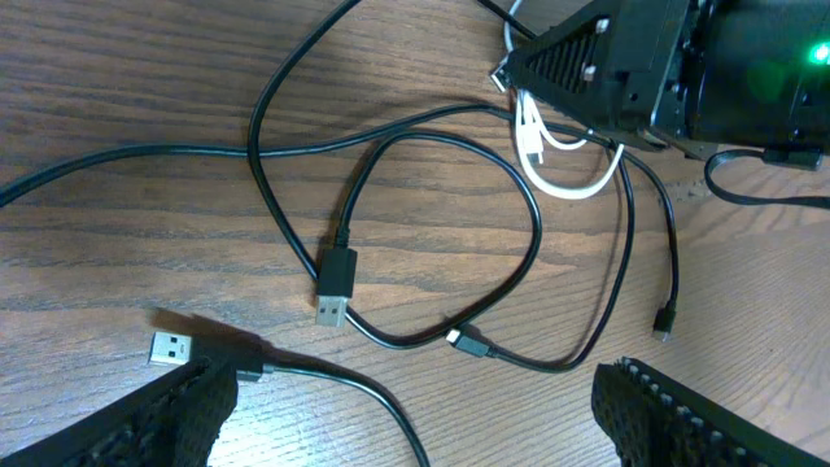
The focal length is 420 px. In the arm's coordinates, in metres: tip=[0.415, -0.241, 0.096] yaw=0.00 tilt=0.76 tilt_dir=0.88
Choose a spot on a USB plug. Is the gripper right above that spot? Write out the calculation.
USB plug: at (335, 280)
Spot straight below the gripper: (292, 330)
Gap right in the picture ≈ 0.014 m
Gap up in the picture ≈ 0.022 m
Picture right, in the arm's axes = (cos(yaw), sin(yaw)) = (cos(0.00), sin(0.00)) = (1.000, 0.000)
Picture up, in the arm's axes = (-sin(yaw), cos(yaw)) = (0.000, 1.000)
Move = gap right · picture right + gap up · picture up = 0.014 · (1.000, 0.000) + 0.022 · (0.000, 1.000) = (0.014, 0.022) m
Target = tip + move = (0.415, -0.241) + (0.014, 0.022) = (0.429, -0.219) m
Length of the move = √(0.014² + 0.022²) = 0.026 m
Lined up (within 0.02 m)? 0.026 ≥ 0.02, so no
